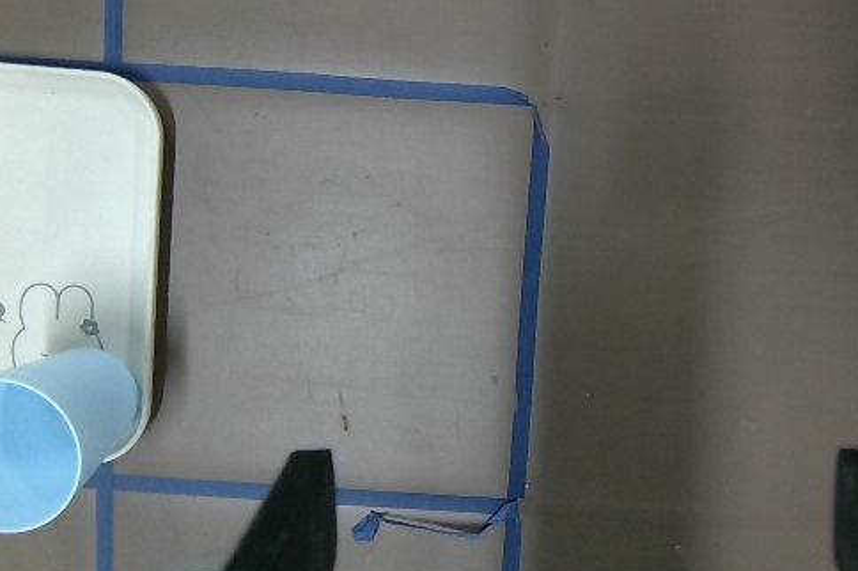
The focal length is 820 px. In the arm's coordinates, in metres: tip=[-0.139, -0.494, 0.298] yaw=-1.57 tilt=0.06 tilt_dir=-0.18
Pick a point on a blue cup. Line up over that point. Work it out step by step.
Blue cup: at (41, 422)
Spot straight below the gripper: (549, 243)
Gap right in the picture ≈ -0.289 m
Gap up in the picture ≈ -0.093 m
Picture right, in the arm's axes = (cos(yaw), sin(yaw)) = (cos(-1.57), sin(-1.57)) = (0.001, -1.000)
Picture up, in the arm's axes = (-sin(yaw), cos(yaw)) = (1.000, 0.001)
Move = gap right × picture right + gap up × picture up = -0.289 × (0.001, -1.000) + (-0.093) × (1.000, 0.001) = (-0.093, 0.289) m
Target = tip + move = (-0.139, -0.494) + (-0.093, 0.289) = (-0.232, -0.205) m
Length of the move = √((-0.093)² + 0.289²) = 0.304 m
Lined up to begin with (within 0.02 m)? 0.304 ≥ 0.02, so no
